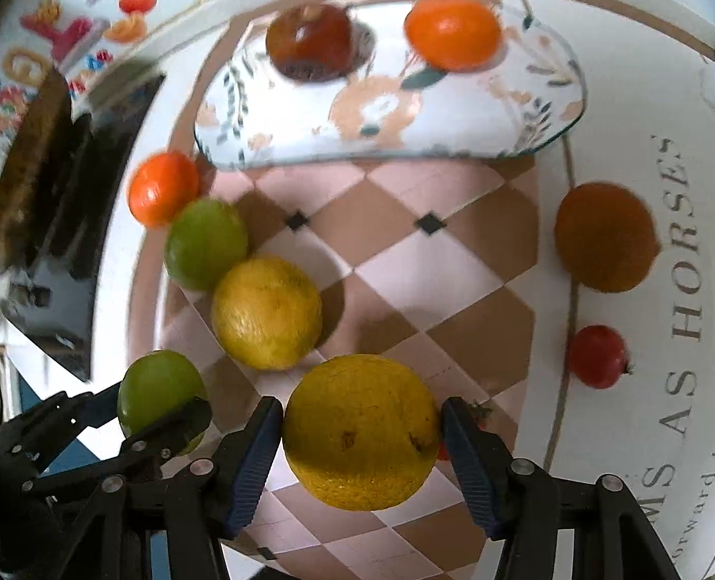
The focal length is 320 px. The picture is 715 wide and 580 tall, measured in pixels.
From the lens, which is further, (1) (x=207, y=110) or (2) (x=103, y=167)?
(2) (x=103, y=167)

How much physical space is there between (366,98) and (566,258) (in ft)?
0.527

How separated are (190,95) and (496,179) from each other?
318 millimetres

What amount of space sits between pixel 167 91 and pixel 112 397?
36.2cm

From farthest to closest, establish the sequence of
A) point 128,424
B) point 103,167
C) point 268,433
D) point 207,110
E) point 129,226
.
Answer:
point 103,167, point 129,226, point 207,110, point 128,424, point 268,433

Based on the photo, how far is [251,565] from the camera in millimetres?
181

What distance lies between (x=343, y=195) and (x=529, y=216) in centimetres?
11.2

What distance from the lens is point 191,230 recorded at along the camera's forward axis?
17.0 centimetres

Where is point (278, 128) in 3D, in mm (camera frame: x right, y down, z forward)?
(-57, -119, 212)

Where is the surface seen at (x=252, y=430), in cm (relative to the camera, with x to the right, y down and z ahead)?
(-3.1, 4.1, 8.6)

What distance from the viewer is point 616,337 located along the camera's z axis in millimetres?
119

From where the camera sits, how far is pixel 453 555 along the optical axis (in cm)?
14.3

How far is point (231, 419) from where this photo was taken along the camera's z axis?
0.201 meters

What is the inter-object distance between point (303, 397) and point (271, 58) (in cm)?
21.8

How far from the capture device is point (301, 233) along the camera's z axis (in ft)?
0.663

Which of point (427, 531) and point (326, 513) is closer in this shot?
point (427, 531)

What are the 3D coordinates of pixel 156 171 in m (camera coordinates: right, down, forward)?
(-0.149, -0.092, 0.198)

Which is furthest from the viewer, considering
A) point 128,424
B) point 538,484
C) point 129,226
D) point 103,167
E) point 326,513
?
point 103,167

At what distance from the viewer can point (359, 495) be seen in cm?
9.2

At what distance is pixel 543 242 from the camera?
157 mm

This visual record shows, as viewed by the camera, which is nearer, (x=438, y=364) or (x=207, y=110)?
(x=438, y=364)

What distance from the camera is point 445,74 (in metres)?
0.180

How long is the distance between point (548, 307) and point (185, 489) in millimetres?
175
